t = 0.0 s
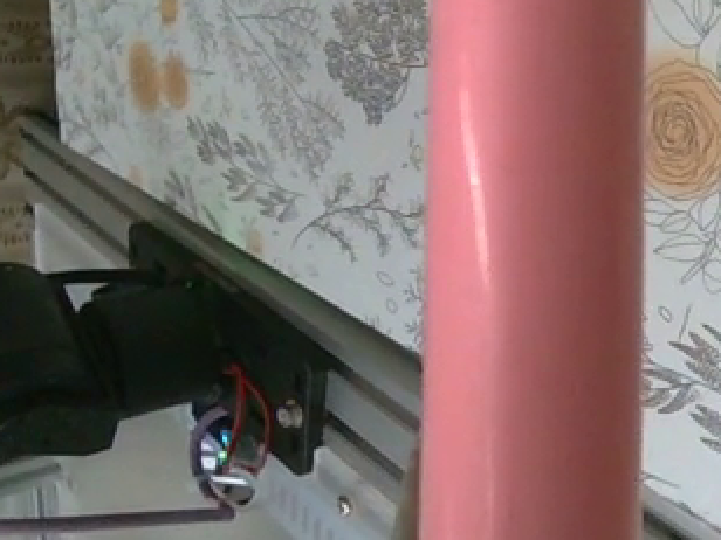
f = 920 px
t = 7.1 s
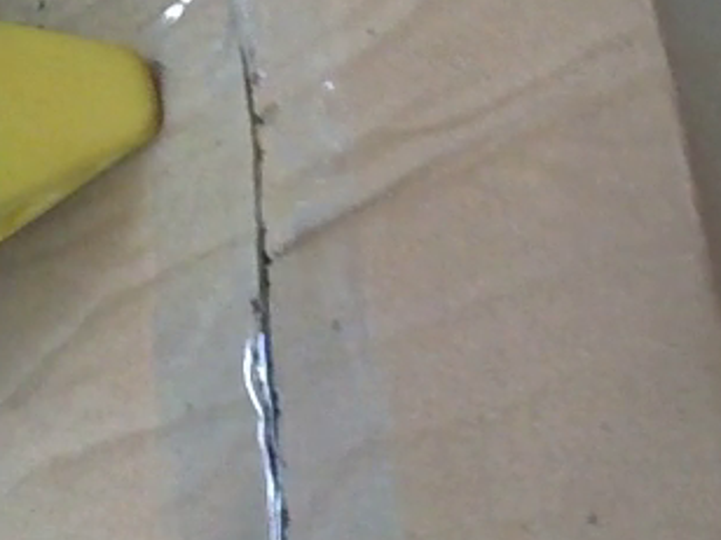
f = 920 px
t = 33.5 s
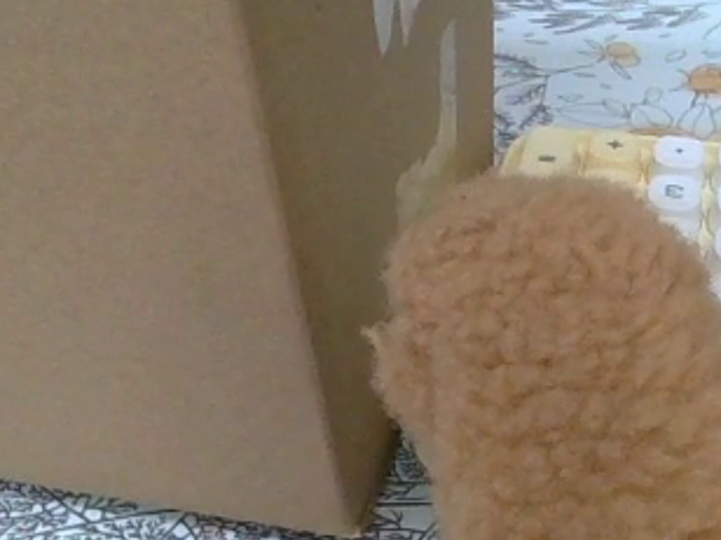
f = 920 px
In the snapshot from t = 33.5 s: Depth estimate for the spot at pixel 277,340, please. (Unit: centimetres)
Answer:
16.4
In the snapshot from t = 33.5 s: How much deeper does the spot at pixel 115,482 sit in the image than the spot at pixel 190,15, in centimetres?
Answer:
8.8
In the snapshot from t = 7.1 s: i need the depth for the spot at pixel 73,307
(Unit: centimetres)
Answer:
15.9
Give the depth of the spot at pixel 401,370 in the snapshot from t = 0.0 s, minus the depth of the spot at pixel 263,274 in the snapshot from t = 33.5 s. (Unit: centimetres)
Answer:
23.2
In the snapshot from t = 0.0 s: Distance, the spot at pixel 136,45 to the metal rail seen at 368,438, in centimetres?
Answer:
27.0
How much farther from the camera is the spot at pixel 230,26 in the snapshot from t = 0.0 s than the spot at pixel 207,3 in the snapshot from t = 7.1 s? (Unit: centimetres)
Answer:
29.4
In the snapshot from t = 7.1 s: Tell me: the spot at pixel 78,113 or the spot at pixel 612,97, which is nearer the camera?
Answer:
spot at pixel 612,97
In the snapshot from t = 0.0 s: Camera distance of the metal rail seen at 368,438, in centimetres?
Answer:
41.4
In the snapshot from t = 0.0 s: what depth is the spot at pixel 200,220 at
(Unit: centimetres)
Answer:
51.2
